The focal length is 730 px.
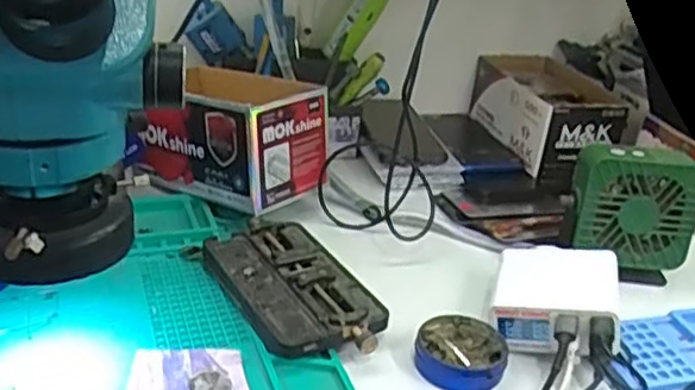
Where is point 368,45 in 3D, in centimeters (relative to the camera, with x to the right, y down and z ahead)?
(2.3, -16.2, 79.7)

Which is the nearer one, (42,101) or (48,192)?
(42,101)

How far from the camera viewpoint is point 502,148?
834mm

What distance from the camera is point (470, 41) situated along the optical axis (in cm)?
94.3

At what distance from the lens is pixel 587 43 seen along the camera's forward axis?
0.951 metres

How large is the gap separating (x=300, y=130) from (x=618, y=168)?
0.269 metres

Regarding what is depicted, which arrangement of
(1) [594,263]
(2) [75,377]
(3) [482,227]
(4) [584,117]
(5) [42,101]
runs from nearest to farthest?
1. (5) [42,101]
2. (2) [75,377]
3. (1) [594,263]
4. (3) [482,227]
5. (4) [584,117]

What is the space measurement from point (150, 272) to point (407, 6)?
1.330 ft

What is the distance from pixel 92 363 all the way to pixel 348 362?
166mm

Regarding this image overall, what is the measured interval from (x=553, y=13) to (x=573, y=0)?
1.07 inches

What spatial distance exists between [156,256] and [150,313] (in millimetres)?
76

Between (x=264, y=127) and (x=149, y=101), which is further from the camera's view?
(x=264, y=127)

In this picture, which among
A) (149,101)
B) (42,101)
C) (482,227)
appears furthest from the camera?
(482,227)

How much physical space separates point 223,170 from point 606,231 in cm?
32.8

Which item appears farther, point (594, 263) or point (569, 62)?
point (569, 62)

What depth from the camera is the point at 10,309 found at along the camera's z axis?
49.7 centimetres

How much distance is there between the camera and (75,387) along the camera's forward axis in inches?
17.19

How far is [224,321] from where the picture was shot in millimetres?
522

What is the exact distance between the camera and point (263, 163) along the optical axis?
1.987 feet

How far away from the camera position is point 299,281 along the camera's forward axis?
1.758ft

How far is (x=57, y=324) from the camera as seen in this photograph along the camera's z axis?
0.493m

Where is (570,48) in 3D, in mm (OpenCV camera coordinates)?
(289, -190, 950)

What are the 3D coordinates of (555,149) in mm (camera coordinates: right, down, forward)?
(220, -48, 777)
